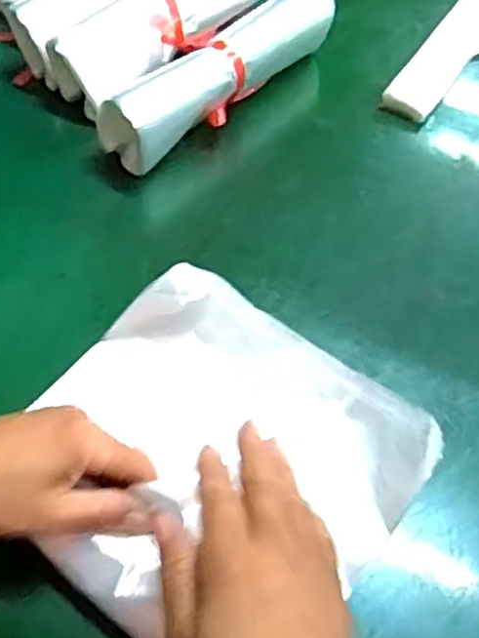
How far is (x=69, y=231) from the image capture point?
19.26 inches

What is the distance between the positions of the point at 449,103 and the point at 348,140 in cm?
9.0

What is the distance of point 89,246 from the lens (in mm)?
482

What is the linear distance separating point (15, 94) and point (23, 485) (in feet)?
1.18

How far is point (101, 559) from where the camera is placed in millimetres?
340

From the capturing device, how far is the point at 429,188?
0.52 meters

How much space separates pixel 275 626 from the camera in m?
0.27

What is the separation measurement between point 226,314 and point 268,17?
255mm

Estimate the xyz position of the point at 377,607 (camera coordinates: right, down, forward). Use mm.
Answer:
(71, 150, 366)

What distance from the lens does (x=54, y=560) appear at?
1.122 ft

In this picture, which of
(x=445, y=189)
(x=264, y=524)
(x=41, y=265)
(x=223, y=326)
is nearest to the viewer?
(x=264, y=524)

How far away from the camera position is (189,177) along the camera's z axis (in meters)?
0.52

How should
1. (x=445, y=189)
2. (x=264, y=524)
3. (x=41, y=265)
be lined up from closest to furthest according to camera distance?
(x=264, y=524) → (x=41, y=265) → (x=445, y=189)

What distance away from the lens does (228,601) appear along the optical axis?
0.27 metres

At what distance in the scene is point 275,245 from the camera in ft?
1.59

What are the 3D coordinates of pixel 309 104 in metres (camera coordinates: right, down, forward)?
(0.055, -0.169, 0.558)

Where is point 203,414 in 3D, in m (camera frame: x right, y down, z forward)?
(-0.022, 0.057, 0.419)

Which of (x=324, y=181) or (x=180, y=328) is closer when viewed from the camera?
(x=180, y=328)

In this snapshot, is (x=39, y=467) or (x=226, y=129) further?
(x=226, y=129)

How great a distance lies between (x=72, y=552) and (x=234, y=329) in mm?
157

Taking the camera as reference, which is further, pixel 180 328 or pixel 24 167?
pixel 24 167

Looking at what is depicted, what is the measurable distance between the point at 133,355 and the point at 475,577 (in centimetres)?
22.6

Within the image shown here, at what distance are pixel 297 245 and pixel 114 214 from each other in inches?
5.21
